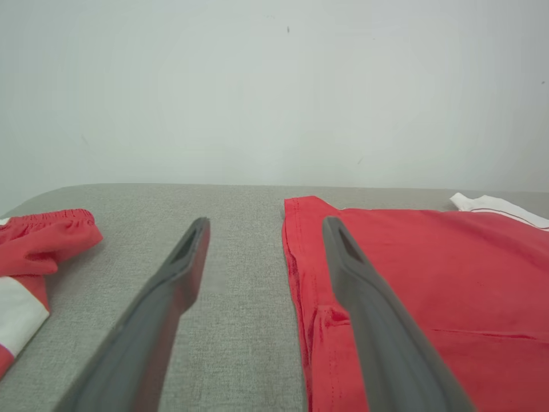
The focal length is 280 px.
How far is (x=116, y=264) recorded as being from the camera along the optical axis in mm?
263

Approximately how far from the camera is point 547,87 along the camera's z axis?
0.603m

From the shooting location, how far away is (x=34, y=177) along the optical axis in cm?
57.1

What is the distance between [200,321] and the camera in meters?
0.215

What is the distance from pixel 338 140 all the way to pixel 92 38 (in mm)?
511

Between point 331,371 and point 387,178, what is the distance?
0.560m

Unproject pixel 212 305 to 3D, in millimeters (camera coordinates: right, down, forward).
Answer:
(-53, 85, 228)

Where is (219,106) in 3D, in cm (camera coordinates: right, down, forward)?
(-11.0, -20.0, 55.5)

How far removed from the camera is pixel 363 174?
0.650 meters

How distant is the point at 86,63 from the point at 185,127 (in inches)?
8.20

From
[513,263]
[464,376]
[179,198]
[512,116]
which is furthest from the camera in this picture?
[512,116]

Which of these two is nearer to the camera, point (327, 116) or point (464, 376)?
point (464, 376)

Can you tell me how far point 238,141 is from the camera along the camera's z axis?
587 mm

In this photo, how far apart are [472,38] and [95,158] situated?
80.0 cm

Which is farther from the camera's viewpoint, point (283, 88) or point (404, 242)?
point (283, 88)

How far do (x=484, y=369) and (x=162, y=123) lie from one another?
59.8 centimetres

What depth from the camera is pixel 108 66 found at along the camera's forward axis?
503mm

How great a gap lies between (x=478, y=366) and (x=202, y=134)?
1.809ft

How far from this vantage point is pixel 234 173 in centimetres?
61.5

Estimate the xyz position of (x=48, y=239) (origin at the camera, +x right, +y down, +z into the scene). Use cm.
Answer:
(-18.9, 2.8, 21.6)

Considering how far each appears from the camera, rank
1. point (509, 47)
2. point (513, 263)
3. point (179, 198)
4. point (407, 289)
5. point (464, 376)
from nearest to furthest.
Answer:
point (464, 376) < point (407, 289) < point (513, 263) < point (179, 198) < point (509, 47)

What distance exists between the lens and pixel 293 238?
11.94 inches

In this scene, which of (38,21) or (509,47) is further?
(509,47)
